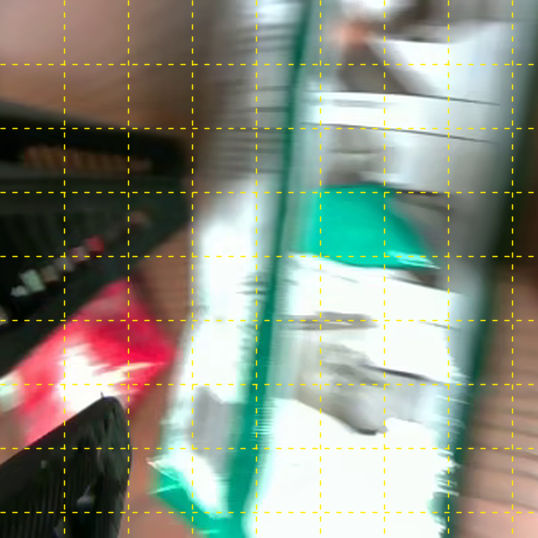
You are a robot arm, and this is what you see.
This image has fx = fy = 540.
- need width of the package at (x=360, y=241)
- 22 mm
